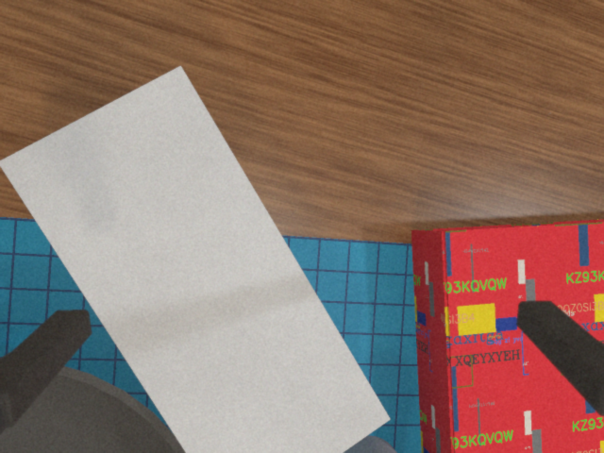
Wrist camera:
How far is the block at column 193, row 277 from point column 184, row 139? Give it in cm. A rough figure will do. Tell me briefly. roughly 4 centimeters
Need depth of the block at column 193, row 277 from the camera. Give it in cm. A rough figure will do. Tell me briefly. It's 16 centimeters away.
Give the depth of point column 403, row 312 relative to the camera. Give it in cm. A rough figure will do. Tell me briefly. 21 centimeters or so.
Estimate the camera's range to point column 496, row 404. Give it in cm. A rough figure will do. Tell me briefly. It's 19 centimeters away.
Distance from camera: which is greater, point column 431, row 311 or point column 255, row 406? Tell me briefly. That would be point column 431, row 311.
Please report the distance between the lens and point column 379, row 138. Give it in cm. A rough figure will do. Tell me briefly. Close to 21 centimeters.
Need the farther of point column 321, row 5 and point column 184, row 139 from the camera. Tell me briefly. Point column 321, row 5 is deeper.
